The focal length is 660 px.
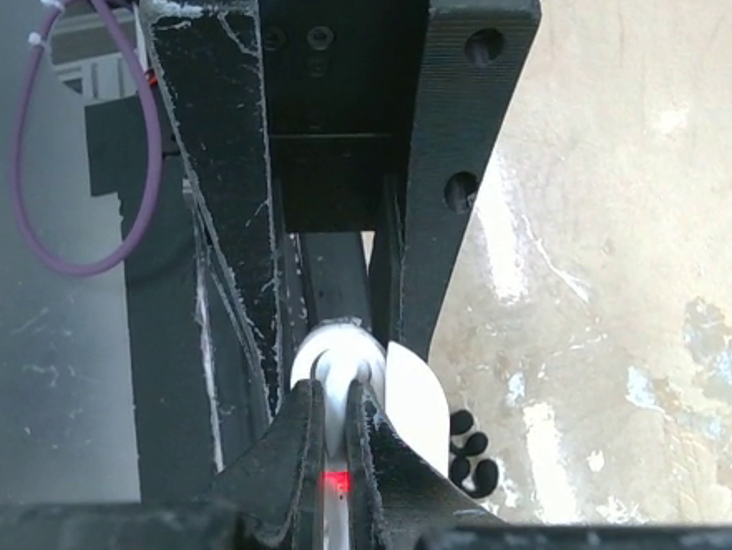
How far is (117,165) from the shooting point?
420 millimetres

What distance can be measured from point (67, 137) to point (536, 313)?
323 millimetres

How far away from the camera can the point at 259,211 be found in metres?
0.143

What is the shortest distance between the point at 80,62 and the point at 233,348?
22.7cm

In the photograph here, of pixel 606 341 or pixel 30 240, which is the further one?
pixel 30 240

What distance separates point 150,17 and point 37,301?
1.101 feet

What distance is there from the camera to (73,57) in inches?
17.49

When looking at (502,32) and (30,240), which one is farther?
(30,240)

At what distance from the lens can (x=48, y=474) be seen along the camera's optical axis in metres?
0.370

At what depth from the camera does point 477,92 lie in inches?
5.31

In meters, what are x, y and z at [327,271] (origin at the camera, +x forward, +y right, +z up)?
(0.407, -0.024, 0.002)

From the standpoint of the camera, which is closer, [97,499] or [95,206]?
[97,499]

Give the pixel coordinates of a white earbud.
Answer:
(337, 447)

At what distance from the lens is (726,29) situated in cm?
42.7

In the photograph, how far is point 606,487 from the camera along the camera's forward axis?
1.165 feet

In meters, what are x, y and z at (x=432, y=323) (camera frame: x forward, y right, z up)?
(0.160, 0.016, -0.012)

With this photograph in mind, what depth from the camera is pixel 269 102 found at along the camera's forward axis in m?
0.154

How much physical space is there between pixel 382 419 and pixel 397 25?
8.0 cm
